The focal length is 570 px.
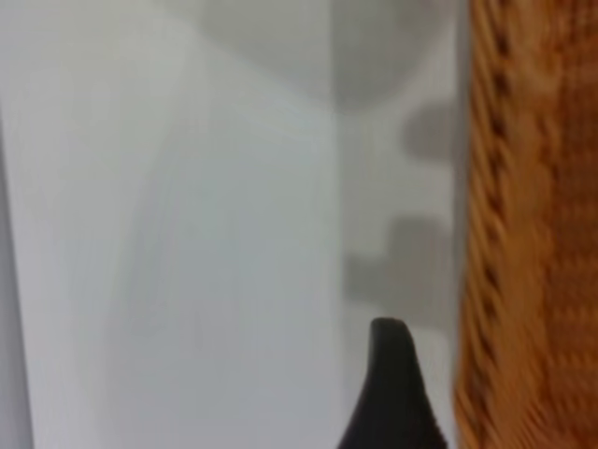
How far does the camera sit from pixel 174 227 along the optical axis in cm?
33.5

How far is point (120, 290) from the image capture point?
353 millimetres

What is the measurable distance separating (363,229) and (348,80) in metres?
0.077

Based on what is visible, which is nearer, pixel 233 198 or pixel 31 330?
pixel 233 198

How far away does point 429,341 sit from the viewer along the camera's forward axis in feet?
0.990

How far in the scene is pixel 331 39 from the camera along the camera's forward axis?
0.289m

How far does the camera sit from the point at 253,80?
305 millimetres

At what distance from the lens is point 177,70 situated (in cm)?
31.7

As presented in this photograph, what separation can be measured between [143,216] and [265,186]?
0.080m

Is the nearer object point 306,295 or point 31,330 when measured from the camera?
point 306,295

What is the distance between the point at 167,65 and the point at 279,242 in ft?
0.379

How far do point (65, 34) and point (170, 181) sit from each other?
0.341ft

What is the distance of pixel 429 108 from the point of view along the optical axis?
280 millimetres

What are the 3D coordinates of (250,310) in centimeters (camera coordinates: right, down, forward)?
(-3.1, 4.5, 33.0)

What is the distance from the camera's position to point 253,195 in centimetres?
31.7

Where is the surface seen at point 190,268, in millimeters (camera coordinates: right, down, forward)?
(-68, 22, 336)

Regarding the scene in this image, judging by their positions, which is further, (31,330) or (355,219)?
(31,330)

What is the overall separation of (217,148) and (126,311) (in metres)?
0.120

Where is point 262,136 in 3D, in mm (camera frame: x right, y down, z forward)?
(-23, -52, 309)

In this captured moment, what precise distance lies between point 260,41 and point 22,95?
156mm

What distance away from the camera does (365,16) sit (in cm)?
28.1
